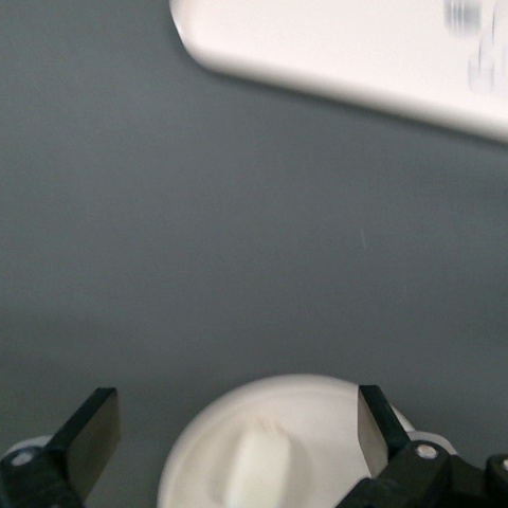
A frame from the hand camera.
Before grasping the bun located at (260, 471), what lateral and vertical alignment move is needed (inches)? No need to be exact. Use a full sentence.
To line the gripper up with the bun located at (260, 471), it should move 0 inches right and 4 inches down.
Report the depth value at the bun located at (260, 471). Give it in inches. No need to be exact. Use a full sentence.
The distance from the camera to the bun located at (260, 471) is 12 inches.
